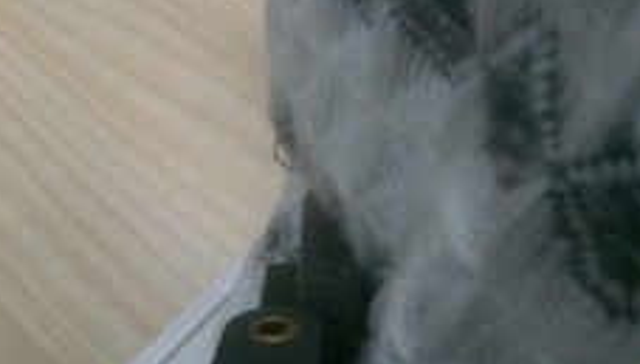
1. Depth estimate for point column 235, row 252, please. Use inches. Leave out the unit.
6.7
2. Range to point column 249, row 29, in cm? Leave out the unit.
21.7
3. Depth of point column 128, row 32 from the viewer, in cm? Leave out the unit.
21.7
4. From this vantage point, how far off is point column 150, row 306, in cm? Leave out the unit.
16.2
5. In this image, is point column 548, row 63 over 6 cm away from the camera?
No
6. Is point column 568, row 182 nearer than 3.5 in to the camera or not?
Yes
